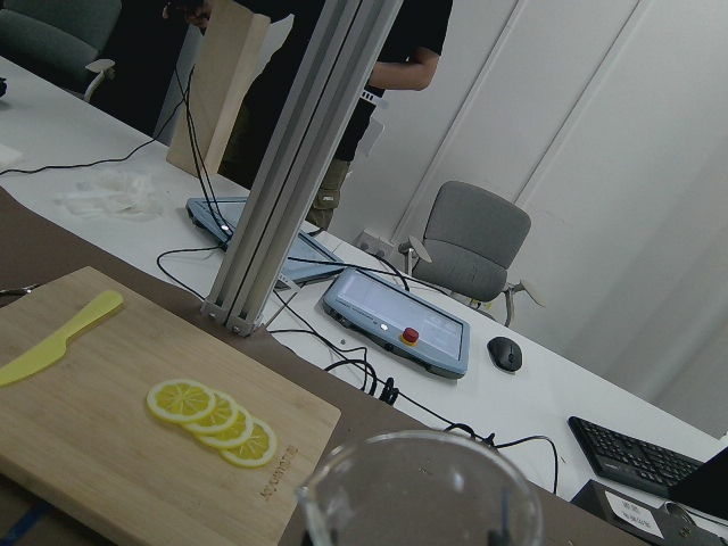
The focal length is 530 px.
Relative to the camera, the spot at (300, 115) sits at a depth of 0.522 meters.
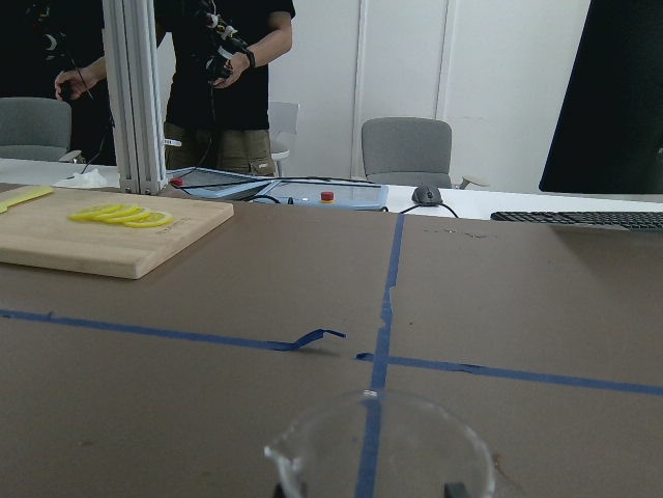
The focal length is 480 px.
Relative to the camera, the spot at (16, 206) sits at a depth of 0.611 meters.
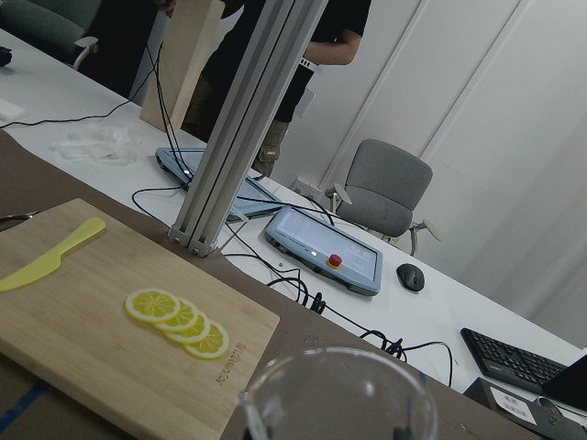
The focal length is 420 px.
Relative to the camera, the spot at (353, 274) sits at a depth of 0.966 meters.
